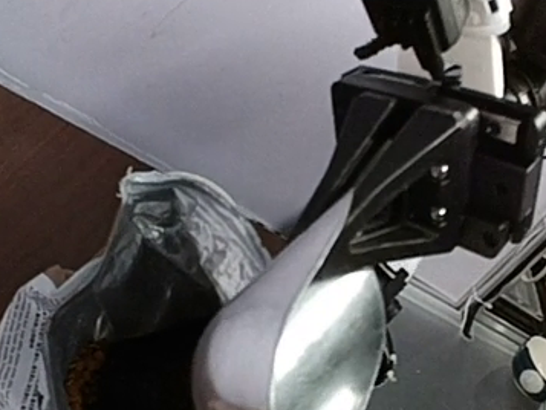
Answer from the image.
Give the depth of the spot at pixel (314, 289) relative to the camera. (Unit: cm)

15.8 centimetres

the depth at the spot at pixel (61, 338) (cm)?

23.5 centimetres

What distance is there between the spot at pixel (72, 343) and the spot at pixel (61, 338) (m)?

0.019 metres

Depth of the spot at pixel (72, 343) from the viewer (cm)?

25.2 centimetres

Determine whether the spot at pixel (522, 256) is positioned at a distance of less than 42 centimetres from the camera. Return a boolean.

False

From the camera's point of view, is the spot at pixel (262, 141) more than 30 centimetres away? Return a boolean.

True

